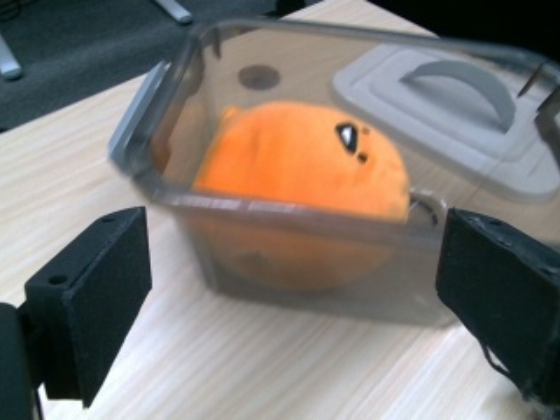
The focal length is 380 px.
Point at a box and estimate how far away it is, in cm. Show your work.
Pixel: (480, 109)
Edge pixels: (358, 316), (391, 34)
Size in pixels = sqrt((391 - 358)^2 + (316 - 34)^2) = 284 px
True size ≈ 19.4 cm
Distance from the camera = focal length * true size / size in pixels = 380 * 19.4 / 284 = 26.0 cm
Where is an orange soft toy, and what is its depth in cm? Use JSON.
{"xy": [294, 153], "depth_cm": 21.0}
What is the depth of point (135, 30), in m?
1.655
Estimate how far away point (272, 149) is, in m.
0.215
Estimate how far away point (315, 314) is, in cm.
26.7
